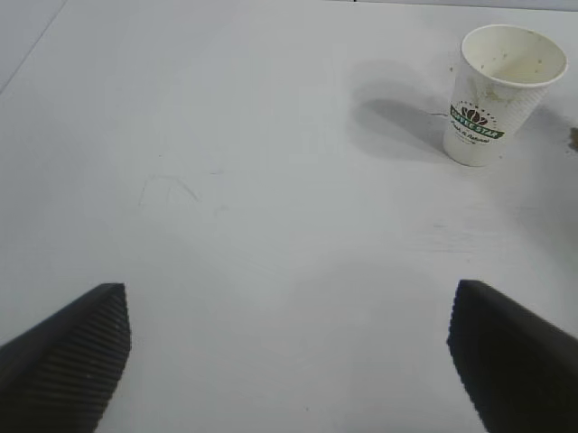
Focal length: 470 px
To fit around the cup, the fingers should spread 7.7 cm.
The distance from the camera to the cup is 44.7 cm.
